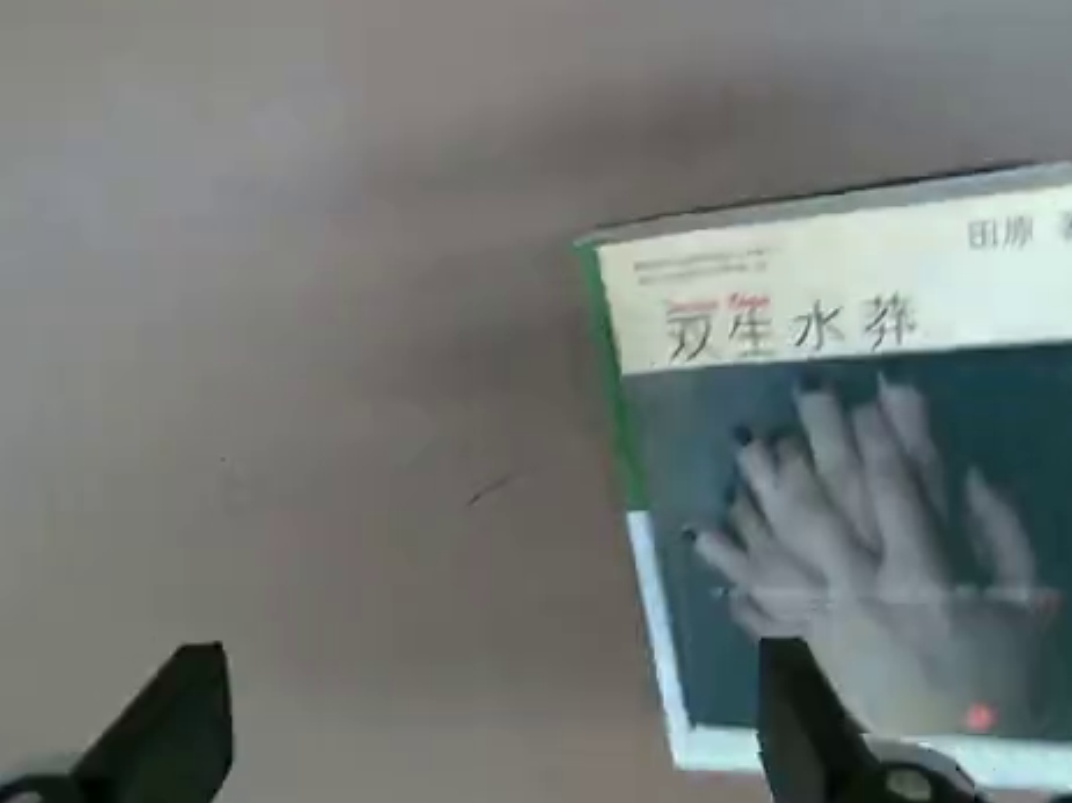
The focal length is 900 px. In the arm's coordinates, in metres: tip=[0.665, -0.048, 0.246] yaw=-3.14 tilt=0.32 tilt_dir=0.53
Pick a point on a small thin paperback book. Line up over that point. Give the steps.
Small thin paperback book: pixel (885, 514)
Where the gripper would land: (669, 342)
Error right in the picture ≈ 0.081 m
Error up in the picture ≈ -0.060 m
Picture right, in the arm's axes = (cos(yaw), sin(yaw)) = (cos(-3.14), sin(-3.14)) = (-1.000, -0.002)
Picture up, in the arm's axes = (-sin(yaw), cos(yaw)) = (0.002, -1.000)
Move = error right × picture right + error up × picture up = 0.081 × (-1.000, -0.002) + (-0.060) × (0.002, -1.000) = (-0.081, 0.060) m
New position = tip + move = (0.665, -0.048) + (-0.081, 0.060) = (0.584, 0.012) m
Distance to move = √((-0.081)² + 0.060²) = 0.101 m
Lined up before the move (within 0.02 m)? 0.101 ≥ 0.02, so no
